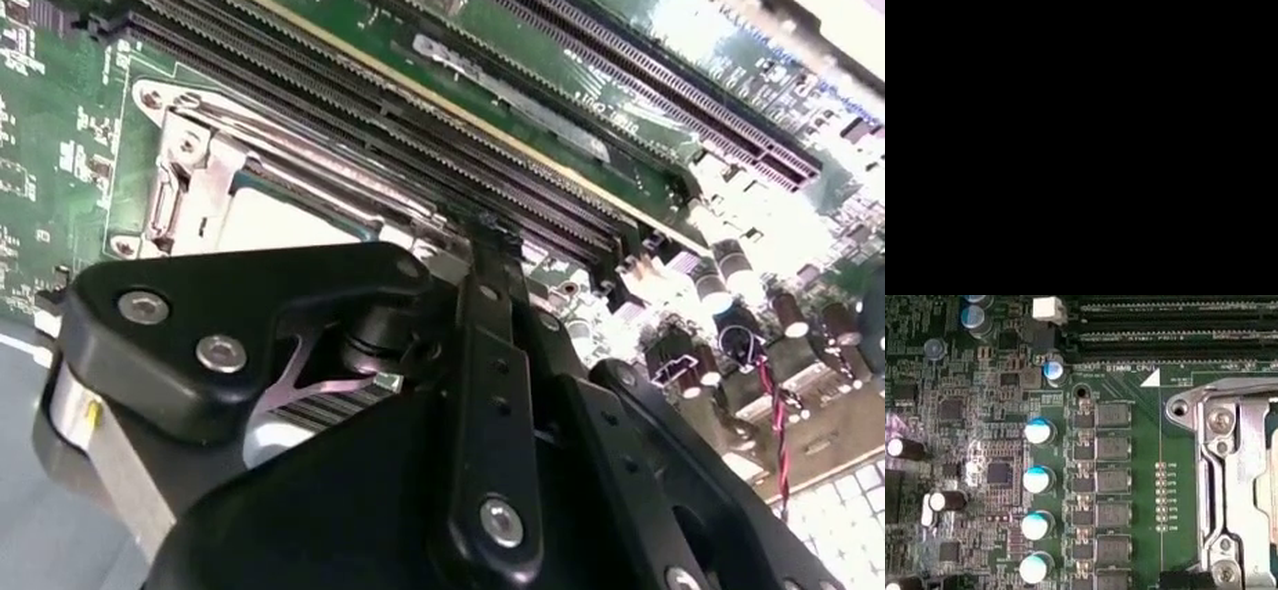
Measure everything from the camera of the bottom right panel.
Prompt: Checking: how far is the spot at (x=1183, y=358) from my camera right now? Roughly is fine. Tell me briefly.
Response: Somewhere near 0.17 metres.

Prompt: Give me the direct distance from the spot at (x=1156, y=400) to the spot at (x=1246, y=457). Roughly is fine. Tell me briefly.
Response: 0.03 metres or so.

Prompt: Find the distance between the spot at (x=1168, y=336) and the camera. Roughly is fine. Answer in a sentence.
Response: I'd estimate 0.18 metres.

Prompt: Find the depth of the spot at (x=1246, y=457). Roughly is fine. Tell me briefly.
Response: Roughly 0.16 metres.

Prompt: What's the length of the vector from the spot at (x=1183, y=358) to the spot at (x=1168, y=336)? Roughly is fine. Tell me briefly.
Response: ~0.01 metres

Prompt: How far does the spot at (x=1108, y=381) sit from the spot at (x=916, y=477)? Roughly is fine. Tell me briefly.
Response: Somewhere around 0.07 metres.

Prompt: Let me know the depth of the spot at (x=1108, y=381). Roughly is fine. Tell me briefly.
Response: 0.18 metres or so.

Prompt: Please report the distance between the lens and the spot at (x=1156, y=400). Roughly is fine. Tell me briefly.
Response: 0.17 metres from the camera.

